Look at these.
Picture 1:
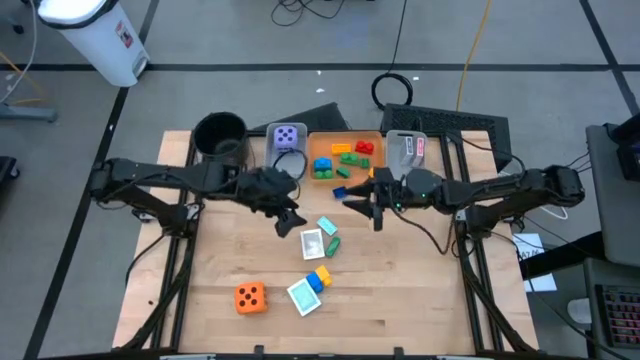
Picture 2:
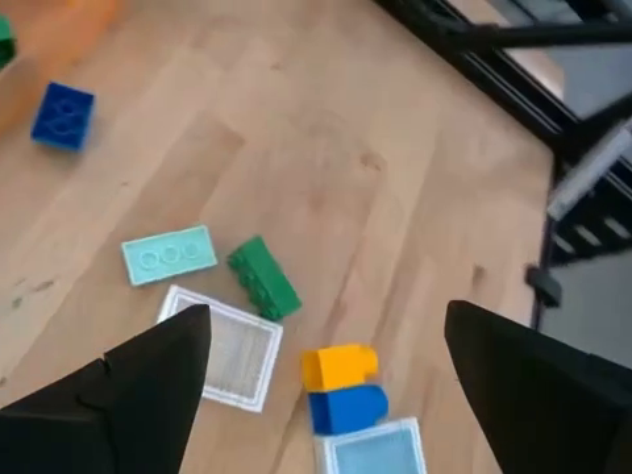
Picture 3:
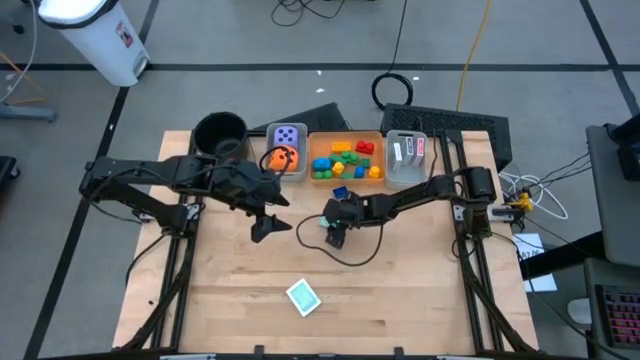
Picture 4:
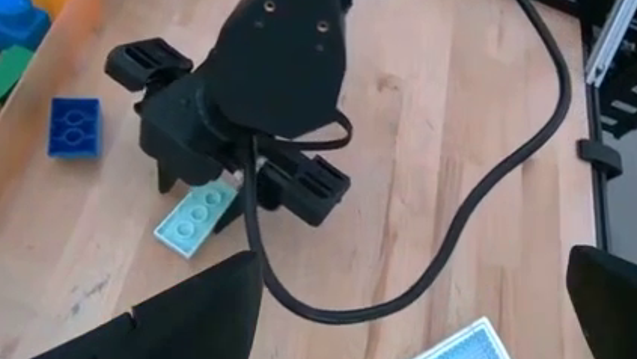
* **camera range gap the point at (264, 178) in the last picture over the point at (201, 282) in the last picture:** 23.8 cm.
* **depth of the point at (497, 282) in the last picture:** 43.2 cm.
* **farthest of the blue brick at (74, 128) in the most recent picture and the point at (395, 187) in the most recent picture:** The point at (395, 187) in the most recent picture.
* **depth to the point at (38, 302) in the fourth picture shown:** 34.7 cm.
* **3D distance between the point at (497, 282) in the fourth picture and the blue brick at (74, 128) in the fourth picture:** 37.1 cm.
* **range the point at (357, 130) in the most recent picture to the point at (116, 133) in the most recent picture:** 20.7 cm.
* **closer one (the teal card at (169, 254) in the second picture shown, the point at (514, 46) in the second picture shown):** The teal card at (169, 254) in the second picture shown.
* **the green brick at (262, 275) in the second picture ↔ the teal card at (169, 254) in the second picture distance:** 7.1 cm.
